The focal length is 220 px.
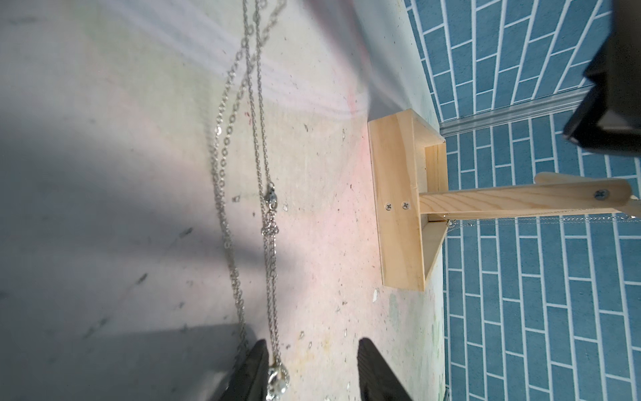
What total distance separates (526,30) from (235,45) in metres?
0.580

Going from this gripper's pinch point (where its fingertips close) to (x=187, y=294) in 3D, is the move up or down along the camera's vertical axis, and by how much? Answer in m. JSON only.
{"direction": "up", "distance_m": 0.026}

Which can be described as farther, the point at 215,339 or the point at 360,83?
the point at 360,83

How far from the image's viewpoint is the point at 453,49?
0.454 m

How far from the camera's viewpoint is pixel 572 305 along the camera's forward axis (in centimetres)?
52.2

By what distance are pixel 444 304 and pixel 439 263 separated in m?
0.170

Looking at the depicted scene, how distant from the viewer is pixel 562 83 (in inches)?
20.80

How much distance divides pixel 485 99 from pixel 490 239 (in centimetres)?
35.1

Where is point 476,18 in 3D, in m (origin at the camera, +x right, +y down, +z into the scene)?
(0.285, -0.321, 0.392)

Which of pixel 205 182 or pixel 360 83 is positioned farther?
pixel 360 83

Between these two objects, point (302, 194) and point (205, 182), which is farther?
point (302, 194)

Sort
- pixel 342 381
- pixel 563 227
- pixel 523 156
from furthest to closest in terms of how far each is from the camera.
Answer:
1. pixel 523 156
2. pixel 563 227
3. pixel 342 381

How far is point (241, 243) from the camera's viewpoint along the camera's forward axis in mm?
92

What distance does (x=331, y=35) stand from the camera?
15.8cm

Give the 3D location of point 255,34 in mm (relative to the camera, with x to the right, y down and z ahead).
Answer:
(-26, -77, 102)

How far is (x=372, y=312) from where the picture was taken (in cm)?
20.4

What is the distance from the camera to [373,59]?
22.5cm

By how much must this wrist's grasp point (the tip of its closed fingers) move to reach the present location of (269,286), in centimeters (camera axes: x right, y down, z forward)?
(-2.0, -2.0, 0.8)

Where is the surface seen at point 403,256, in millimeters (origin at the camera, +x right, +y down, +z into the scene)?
(84, 37, 209)

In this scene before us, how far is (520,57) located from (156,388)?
0.714 m

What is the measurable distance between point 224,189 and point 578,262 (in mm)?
795

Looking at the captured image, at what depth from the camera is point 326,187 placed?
14.7cm

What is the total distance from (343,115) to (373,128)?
0.048 m

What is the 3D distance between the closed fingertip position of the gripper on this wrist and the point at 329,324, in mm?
52

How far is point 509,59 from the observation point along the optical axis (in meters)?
0.471

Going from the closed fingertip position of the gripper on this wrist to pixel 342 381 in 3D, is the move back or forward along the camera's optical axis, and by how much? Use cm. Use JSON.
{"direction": "forward", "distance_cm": 6.0}

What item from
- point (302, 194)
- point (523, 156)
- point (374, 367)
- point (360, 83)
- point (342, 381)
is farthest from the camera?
point (523, 156)
